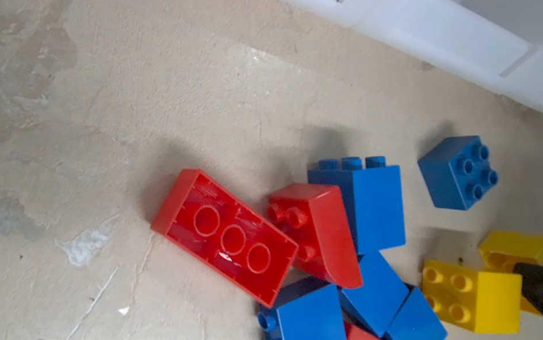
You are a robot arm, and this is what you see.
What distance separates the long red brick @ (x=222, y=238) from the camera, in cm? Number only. 18.4
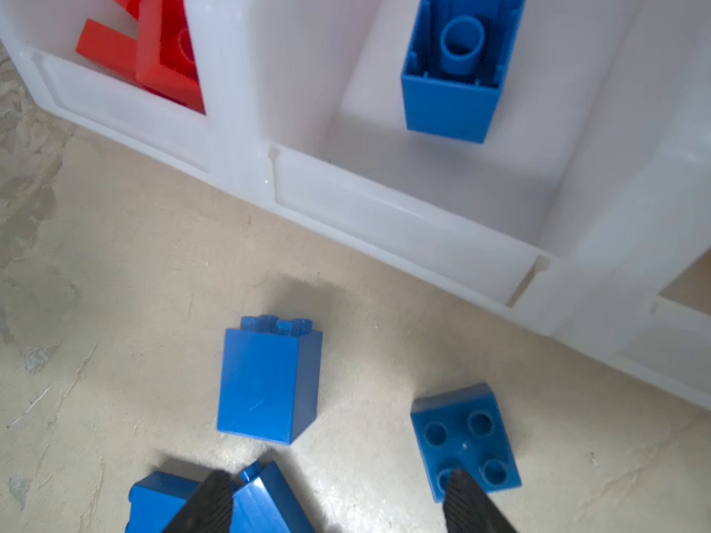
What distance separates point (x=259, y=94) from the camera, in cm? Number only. 11.9
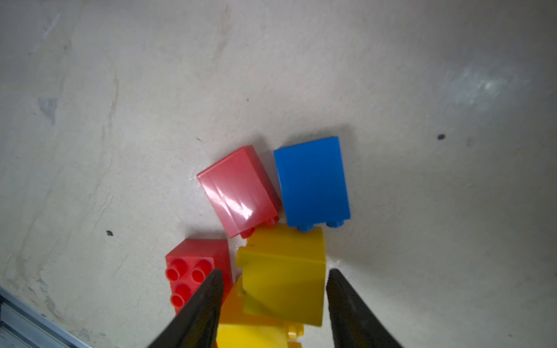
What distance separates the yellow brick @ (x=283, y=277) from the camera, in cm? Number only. 9.4
